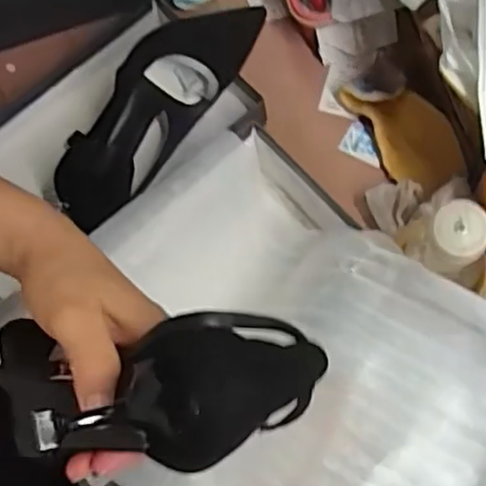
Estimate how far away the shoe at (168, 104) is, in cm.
61.5
